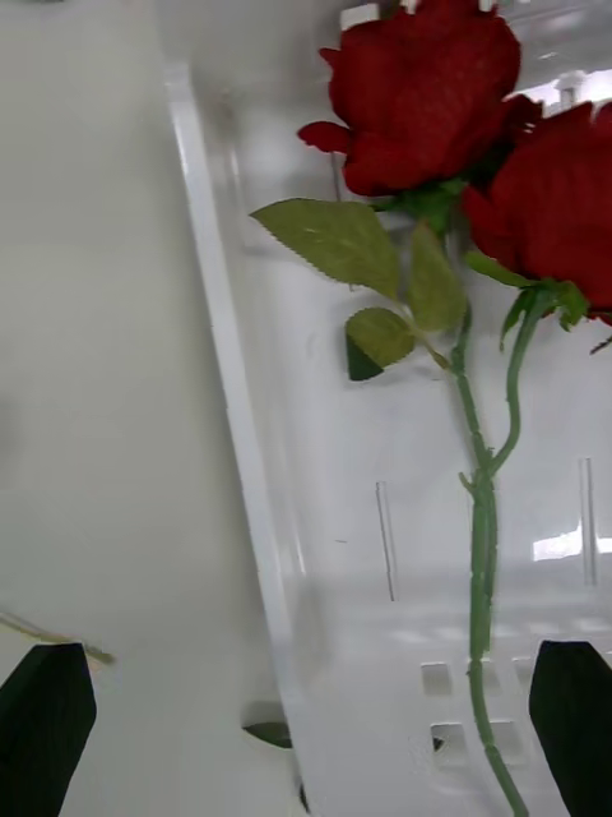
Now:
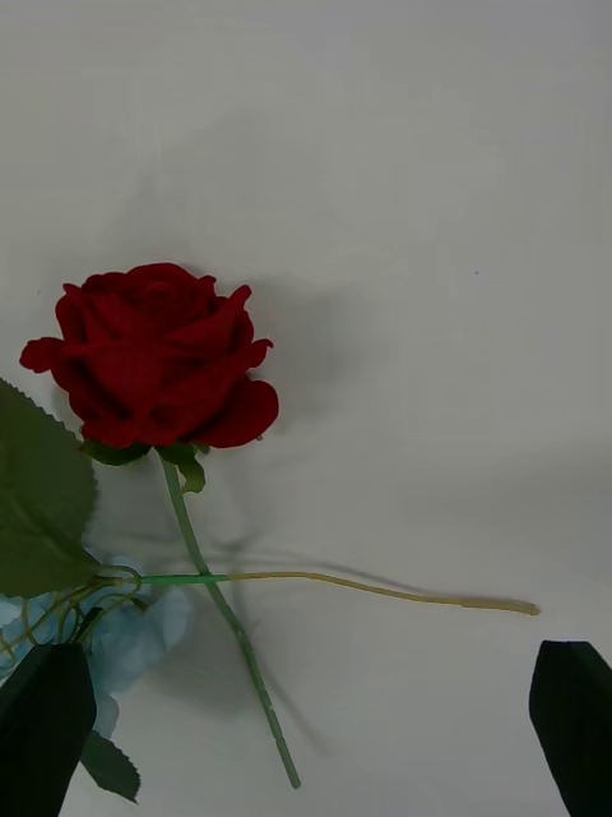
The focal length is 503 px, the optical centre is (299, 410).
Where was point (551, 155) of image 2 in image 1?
[129, 356]
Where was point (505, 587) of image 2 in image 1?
[91, 637]
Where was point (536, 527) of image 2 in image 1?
[112, 595]
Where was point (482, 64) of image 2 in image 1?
[94, 294]
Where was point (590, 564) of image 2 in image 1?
[147, 632]
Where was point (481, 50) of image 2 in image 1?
[94, 287]
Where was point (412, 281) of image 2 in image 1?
[45, 406]
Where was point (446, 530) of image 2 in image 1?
[54, 583]
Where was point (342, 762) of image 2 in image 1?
out of view
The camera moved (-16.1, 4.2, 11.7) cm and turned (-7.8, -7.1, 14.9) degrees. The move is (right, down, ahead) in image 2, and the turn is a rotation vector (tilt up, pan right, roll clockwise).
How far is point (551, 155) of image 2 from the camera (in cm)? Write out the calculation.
In image 1: (129, 356)
Lens distortion: small
Corrected for the turn = (129, 356) rotated by (7.8, 7.1, -14.9) degrees = (176, 326)
Parallax in x = 176 - 551 = -375 px
Pixels from centre = 176 - 299 = -123 px
Depth = (focal length * move right - pixels from centre * move ahead) / parallax = (503 * (-16.1) - (-123) * 11.7) / (-375) = (-8098.3 - (-1439.1)) / (-375) = -6659.2 / (-375) = 17.8 cm
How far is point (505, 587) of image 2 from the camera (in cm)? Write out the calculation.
In image 1: (91, 637)
Lens distortion: small
Corrected for the turn = (91, 637) rotated by (7.8, 7.1, -14.9) degrees = (219, 587)
Parallax in x = 219 - 505 = -286 px
Pixels from centre = 219 - 299 = -80 px
Depth = (focal length * move right - pixels from centre * move ahead) / parallax = (503 * (-16.1) - (-80) * 11.7) / (-286) = (-8098.3 - (-936)) / (-286) = -7162.3 / (-286) = 25.0 cm
